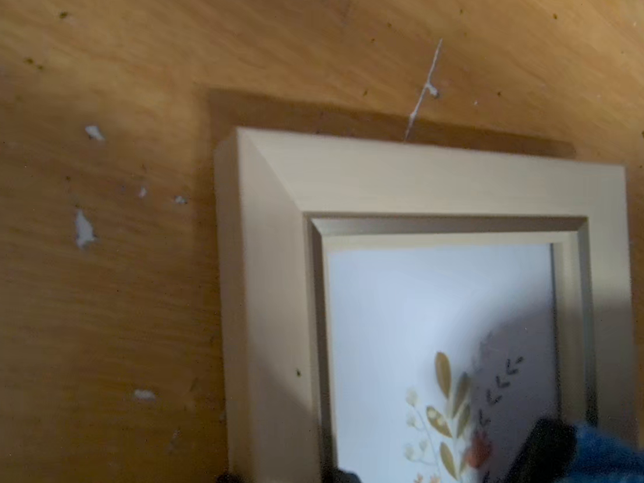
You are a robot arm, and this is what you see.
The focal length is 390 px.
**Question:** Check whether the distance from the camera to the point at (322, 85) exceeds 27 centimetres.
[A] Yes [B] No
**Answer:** [B]

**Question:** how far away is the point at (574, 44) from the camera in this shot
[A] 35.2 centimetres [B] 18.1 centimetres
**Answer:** [B]

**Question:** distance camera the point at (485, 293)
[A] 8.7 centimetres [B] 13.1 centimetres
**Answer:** [B]

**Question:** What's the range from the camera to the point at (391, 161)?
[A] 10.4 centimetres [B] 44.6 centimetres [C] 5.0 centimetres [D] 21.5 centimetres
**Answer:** [A]

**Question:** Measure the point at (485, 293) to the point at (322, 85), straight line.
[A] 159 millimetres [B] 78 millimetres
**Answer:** [B]

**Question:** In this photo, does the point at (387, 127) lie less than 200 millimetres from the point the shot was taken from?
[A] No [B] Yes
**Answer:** [B]

